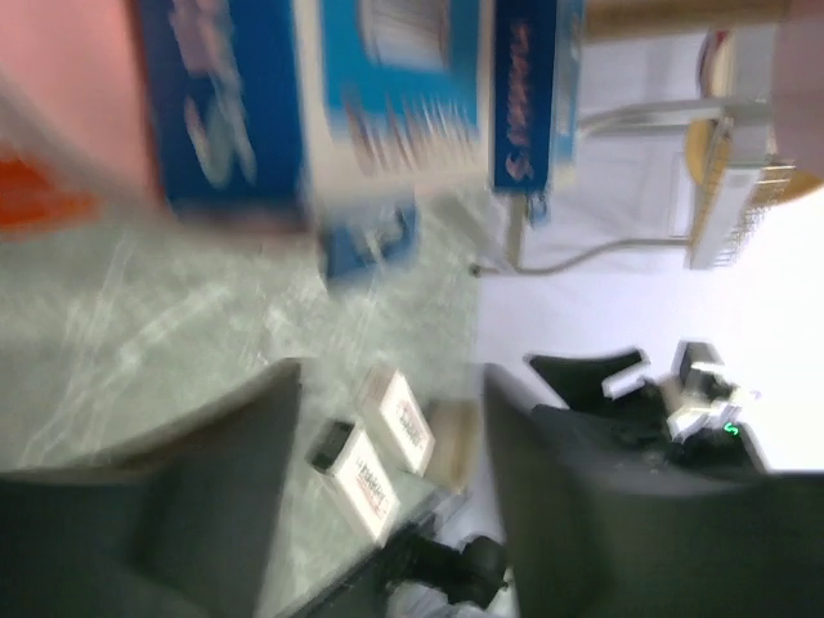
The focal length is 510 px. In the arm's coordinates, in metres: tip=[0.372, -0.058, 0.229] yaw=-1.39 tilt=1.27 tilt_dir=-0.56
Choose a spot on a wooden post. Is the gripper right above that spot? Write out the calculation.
Wooden post: at (613, 19)
Going straight down, the gripper lands: left of the image
Offset right in the image ≈ 0.240 m
Offset up in the image ≈ 0.193 m
Image right, in the arm's axes = (cos(yaw), sin(yaw)) = (cos(-1.39), sin(-1.39)) = (0.180, -0.984)
Image up, in the arm's axes = (-sin(yaw), cos(yaw)) = (0.984, 0.180)
Move = offset right × image right + offset up × image up = 0.240 × (0.180, -0.984) + 0.193 × (0.984, 0.180) = (0.233, -0.201) m
Goal = tip + move = (0.372, -0.058) + (0.233, -0.201) = (0.605, -0.259) m
Length of the move = √(0.233² + (-0.201)²) = 0.308 m
Lined up (within 0.02 m)? 0.308 ≥ 0.02, so no
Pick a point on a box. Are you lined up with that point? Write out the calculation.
Box: at (390, 411)
Going straight down, the gripper lands: left of the image
Offset right in the image ≈ 0.370 m
Offset up in the image ≈ -0.139 m
Image right, in the arm's axes = (cos(yaw), sin(yaw)) = (cos(-1.39), sin(-1.39)) = (0.180, -0.984)
Image up, in the arm's axes = (-sin(yaw), cos(yaw)) = (0.984, 0.180)
Move = offset right × image right + offset up × image up = 0.370 × (0.180, -0.984) + (-0.139) × (0.984, 0.180) = (-0.070, -0.389) m
Goal = tip + move = (0.372, -0.058) + (-0.070, -0.389) = (0.302, -0.447) m
Length of the move = √((-0.070)² + (-0.389)²) = 0.395 m
Lined up (within 0.02 m)? 0.395 ≥ 0.02, so no
